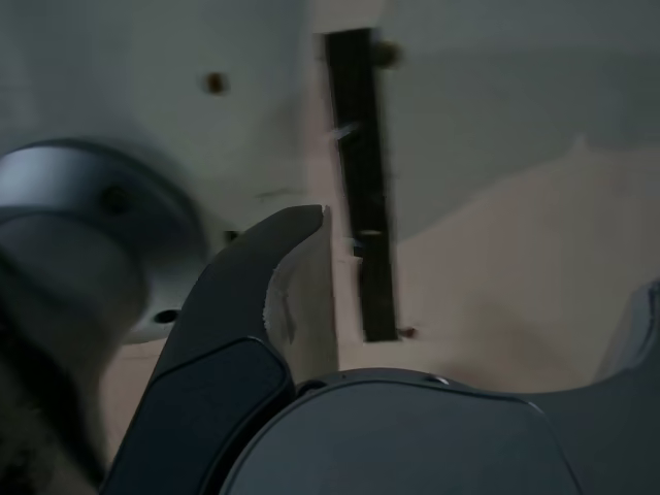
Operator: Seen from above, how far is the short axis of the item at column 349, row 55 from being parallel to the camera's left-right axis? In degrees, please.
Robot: ~12 deg
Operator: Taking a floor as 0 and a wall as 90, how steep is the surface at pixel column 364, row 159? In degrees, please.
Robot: ~1 deg
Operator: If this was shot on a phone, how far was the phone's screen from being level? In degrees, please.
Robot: ~32 deg
